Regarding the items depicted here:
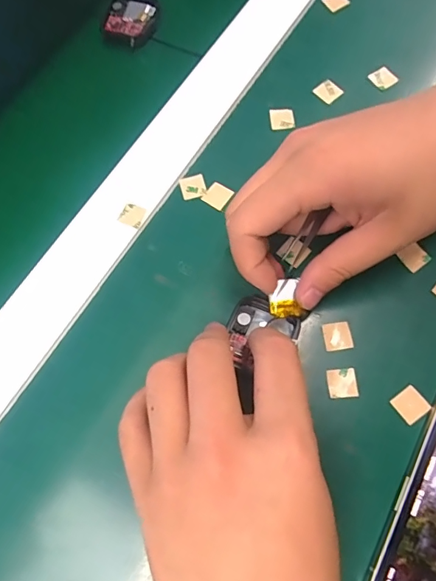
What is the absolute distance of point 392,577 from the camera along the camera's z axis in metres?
0.194

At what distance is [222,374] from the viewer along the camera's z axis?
0.174m

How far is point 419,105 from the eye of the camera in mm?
203

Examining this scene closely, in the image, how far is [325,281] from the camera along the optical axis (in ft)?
0.726

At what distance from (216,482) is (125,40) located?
1.011 ft

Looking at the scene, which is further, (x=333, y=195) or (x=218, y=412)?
(x=333, y=195)

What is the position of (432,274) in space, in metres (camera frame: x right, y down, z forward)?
(0.125, -0.009, 0.253)

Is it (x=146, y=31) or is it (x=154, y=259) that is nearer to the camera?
(x=154, y=259)

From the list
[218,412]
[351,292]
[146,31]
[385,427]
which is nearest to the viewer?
[218,412]

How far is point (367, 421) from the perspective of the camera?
226 mm

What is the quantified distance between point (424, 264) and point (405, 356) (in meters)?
0.058

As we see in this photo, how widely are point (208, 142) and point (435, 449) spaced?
0.220m

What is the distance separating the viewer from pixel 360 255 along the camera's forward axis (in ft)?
0.695

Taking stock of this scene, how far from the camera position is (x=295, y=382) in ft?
0.563

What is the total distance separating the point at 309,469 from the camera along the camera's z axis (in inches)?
6.06

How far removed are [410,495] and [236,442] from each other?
0.109 m

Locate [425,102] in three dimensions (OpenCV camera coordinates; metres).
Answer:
(0.096, -0.087, 0.203)

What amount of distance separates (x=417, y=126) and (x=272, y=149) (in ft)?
0.351

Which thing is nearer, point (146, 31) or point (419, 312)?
point (419, 312)

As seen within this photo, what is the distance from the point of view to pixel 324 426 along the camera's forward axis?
22.4cm

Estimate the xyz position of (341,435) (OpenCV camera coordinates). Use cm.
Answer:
(6.4, 7.5, 22.3)

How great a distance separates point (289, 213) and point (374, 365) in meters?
0.099

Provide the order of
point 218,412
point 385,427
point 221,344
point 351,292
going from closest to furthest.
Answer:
1. point 218,412
2. point 221,344
3. point 385,427
4. point 351,292
